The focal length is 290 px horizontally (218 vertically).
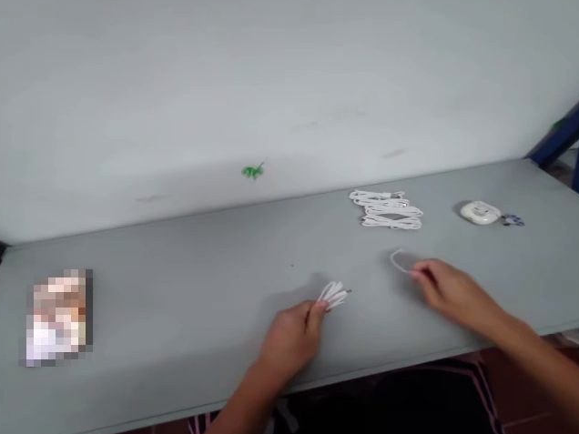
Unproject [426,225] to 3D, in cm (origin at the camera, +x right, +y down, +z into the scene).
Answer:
(38.6, 3.1, 82.4)

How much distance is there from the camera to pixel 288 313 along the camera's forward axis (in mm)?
371

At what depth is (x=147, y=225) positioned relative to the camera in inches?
20.90

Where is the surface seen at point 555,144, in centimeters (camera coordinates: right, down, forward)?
(54.5, -19.9, 59.8)

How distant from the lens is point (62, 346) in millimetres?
432

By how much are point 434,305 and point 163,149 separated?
508 mm

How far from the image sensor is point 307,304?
1.272ft

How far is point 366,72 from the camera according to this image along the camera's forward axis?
494mm

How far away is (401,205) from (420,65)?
0.328m

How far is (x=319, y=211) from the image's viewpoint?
556 mm

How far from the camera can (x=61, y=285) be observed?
18.70 inches

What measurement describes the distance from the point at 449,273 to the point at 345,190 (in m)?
0.291

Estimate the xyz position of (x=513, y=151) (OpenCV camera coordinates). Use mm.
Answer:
(466, -182, 606)

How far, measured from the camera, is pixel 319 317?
370 millimetres

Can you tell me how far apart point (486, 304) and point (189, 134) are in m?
0.522

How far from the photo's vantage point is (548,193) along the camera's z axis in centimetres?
62.7
